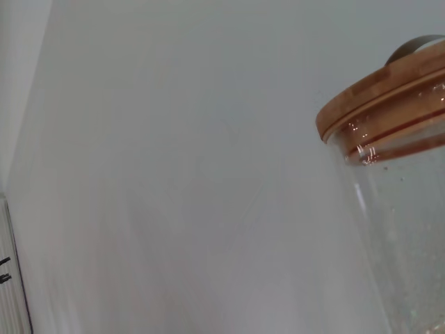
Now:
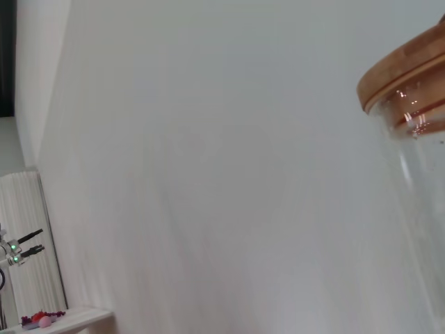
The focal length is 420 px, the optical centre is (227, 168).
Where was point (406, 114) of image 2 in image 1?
[358, 146]
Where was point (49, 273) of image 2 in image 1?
[14, 303]
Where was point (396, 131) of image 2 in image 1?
[350, 159]
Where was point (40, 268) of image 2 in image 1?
[6, 298]
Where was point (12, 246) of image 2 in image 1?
out of view
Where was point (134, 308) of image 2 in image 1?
out of view
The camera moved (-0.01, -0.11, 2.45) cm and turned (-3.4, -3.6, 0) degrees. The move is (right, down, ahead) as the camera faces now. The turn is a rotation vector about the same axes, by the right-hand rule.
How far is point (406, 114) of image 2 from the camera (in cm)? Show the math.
Same point in image 1: (358, 146)
Lens distortion: small
With the camera's turn undone = (358, 146) rotated by (3.4, 3.6, 0) degrees = (388, 120)
Shift in x = 388 − 406 = -18 px
Pixels from centre = 388 − 227 = 161 px
Depth = (focal length × move right − pixels from centre × move ahead) ÷ shift = (420 × (-0.01) − 161 × 2.45) ÷ (-18) = (-4.2 − 394.45) ÷ (-18) = -398.65 ÷ (-18) = 22.1 cm
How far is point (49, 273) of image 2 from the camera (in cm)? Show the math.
Same point in image 1: (14, 303)
Lens distortion: small
With the camera's turn undone = (14, 303) rotated by (3.4, 3.6, 0) degrees = (49, 273)
Shift in x = 49 − 49 = 0 px, too small to triangulate
Estimated depth ≈ 354.5 cm
